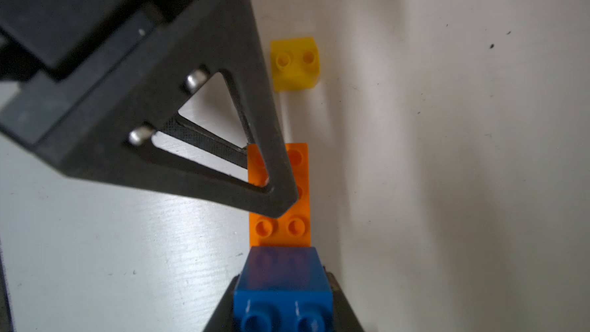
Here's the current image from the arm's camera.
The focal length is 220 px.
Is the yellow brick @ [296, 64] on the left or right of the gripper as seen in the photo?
Right!
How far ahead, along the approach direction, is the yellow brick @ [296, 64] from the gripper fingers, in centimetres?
Still 9.7 centimetres.
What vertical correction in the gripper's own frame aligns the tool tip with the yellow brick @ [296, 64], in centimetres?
It's 7.7 centimetres up in the gripper's frame.
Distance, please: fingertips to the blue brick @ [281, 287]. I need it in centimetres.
About 2.4 centimetres.
